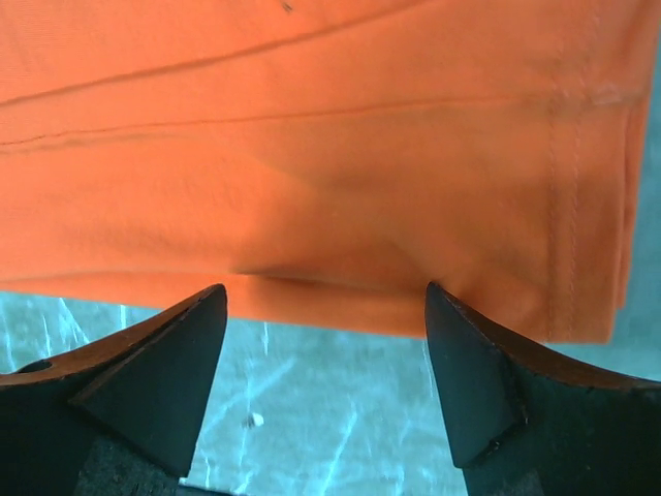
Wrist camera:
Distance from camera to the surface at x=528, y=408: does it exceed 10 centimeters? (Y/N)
N.

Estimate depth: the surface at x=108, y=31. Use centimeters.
13.7 centimeters.

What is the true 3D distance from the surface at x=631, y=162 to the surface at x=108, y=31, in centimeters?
17.0 centimeters.

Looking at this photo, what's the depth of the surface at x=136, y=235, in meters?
0.168 meters.

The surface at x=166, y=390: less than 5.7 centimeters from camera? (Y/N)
N.

